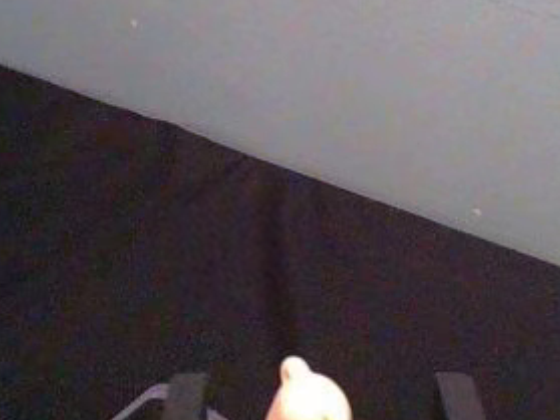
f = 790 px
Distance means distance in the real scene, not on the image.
the spot at pixel (259, 147)–the spot at pixel (368, 187) distance: 0.091 metres
the spot at pixel (288, 342)–the spot at pixel (290, 75) distance: 0.191 metres
the spot at pixel (145, 310)–the spot at pixel (398, 163) distance: 0.180 metres
the spot at pixel (133, 61) depth estimate: 0.611 metres
camera depth of the spot at pixel (290, 75): 0.514 metres
the spot at pixel (398, 163) distance from viewpoint: 0.493 metres
the spot at pixel (259, 147) camera range: 0.565 metres
